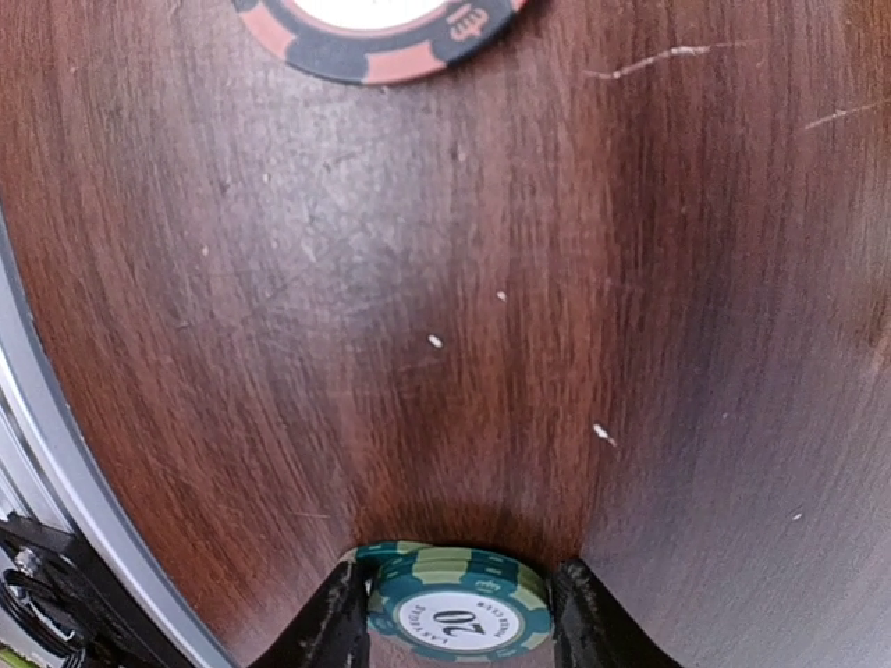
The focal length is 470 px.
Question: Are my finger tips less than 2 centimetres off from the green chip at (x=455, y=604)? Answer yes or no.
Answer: yes

